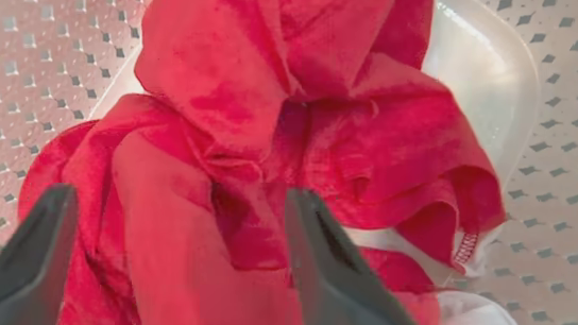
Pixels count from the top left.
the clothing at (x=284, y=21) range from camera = 7.6 inches
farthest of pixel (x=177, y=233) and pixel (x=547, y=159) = Pixel (x=547, y=159)
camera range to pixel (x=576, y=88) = 10.7 inches
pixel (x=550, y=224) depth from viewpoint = 10.0 inches
